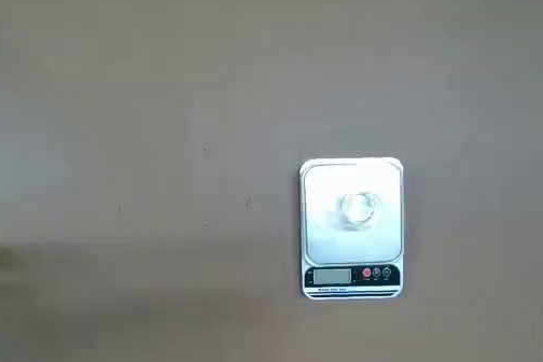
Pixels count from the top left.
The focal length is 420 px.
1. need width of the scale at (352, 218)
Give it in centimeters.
Probably around 14.3 centimeters.
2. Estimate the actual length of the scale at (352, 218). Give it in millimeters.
Probably 201 millimeters.
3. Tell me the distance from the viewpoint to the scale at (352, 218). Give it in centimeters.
It's about 58.4 centimeters away.
